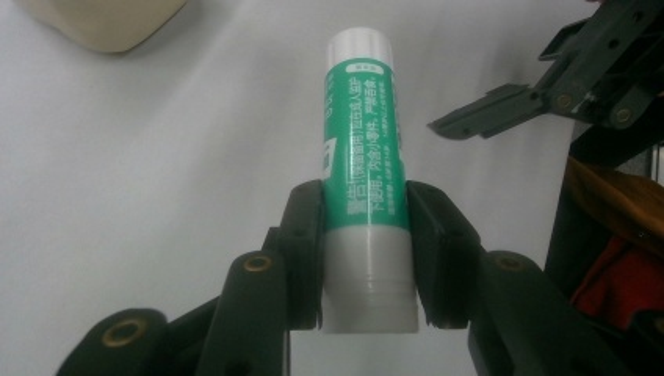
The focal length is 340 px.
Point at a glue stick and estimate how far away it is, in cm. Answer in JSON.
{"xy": [370, 306], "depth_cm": 7.4}
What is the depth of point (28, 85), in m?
0.177
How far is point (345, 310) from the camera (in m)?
0.076
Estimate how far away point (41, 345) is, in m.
0.143
